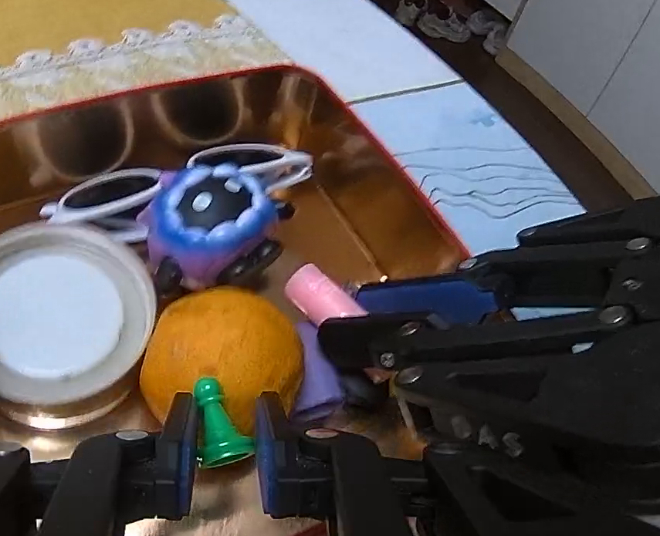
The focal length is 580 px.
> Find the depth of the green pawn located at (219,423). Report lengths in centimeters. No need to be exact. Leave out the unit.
14
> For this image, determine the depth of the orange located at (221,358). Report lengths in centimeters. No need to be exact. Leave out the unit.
17
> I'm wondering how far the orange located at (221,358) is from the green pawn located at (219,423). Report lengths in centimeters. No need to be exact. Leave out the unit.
3
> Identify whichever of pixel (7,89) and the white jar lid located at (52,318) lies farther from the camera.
pixel (7,89)
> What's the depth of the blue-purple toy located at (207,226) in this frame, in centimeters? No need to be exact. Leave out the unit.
20
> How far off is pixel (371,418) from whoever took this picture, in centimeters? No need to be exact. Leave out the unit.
23
